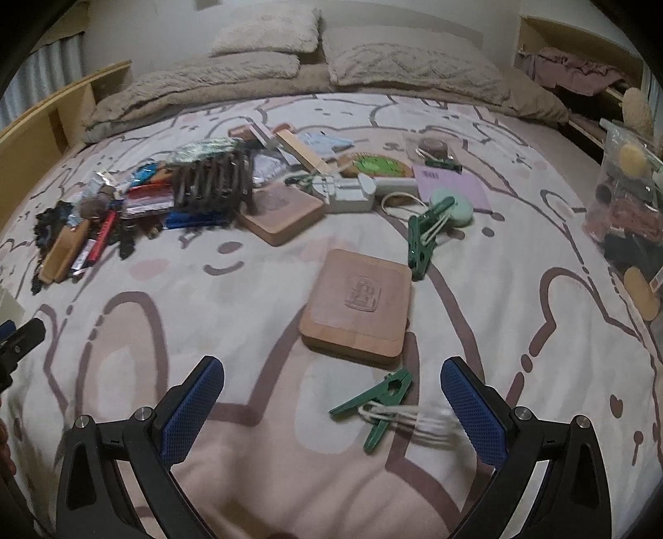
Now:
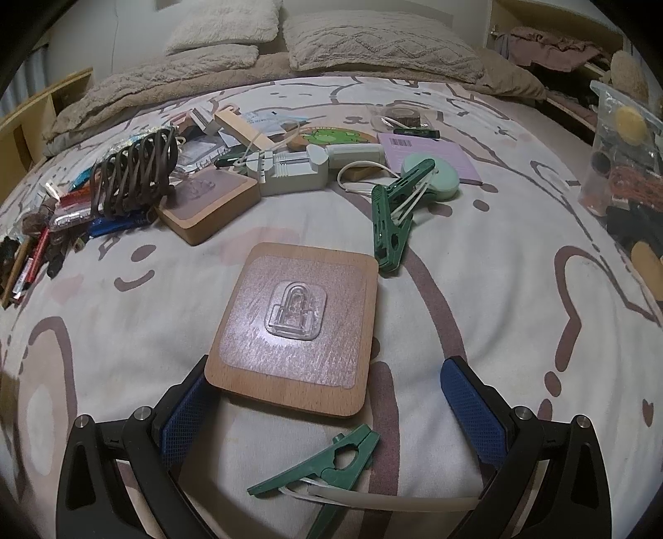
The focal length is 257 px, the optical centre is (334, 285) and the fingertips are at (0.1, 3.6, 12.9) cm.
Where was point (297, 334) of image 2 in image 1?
[363, 308]
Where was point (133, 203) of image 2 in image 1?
[216, 206]
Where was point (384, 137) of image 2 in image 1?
[417, 169]
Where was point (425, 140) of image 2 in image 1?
[450, 173]
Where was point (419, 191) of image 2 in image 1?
[441, 220]
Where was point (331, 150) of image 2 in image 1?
[378, 181]
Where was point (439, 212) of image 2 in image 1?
[455, 236]
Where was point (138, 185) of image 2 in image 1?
[222, 192]
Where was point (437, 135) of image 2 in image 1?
[460, 169]
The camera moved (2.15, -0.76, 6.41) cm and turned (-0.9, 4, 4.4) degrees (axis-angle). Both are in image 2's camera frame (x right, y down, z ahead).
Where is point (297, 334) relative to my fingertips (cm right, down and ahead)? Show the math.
Same point in image 1: (363, 308)
Lens distortion: small
Without the rotation = (363, 308) rotated by (0.9, -4, -4.4) degrees = (346, 302)
Disparity in x = 346 - 297 = 49 px
Pixels from centre = 346 - 334 = 12 px
Depth = (focal length * move right - pixels from centre * move ahead) / disparity = (257 * 2.15 - 12 * 6.41) / 49 = (552.55 - 76.92) / 49 = 475.63 / 49 = 9.7 cm
Right of the camera = (x - centre x) * depth / focal length = (297 - 334) * 9.7 / 257 = -1.4 cm
Down from the camera = (y - centre y) * depth / focal length = (334 - 285) * 9.7 / 257 = 1.8 cm
From the fingertips = (right, down, depth) - fingertips = (-1.4, 1.8, 9.7) - (0.1, 3.6, 12.9) = (-1.5, -1.8, -3.2) cm
Would closing now pinch that exact spot? no
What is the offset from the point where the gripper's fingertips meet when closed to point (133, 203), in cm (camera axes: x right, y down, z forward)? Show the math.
Same point in image 1: (216, 206)
Lens distortion: too large to triangulate
Depth ~ 14.2 cm
Right of the camera ~ -15.1 cm
Down from the camera ~ -6.2 cm
From the fingertips = (right, down, depth) - fingertips = (-15.1, -6.2, 14.2) - (0.1, 3.6, 12.9) = (-15.2, -9.8, 1.3) cm
Would closing now pinch that exact spot? no
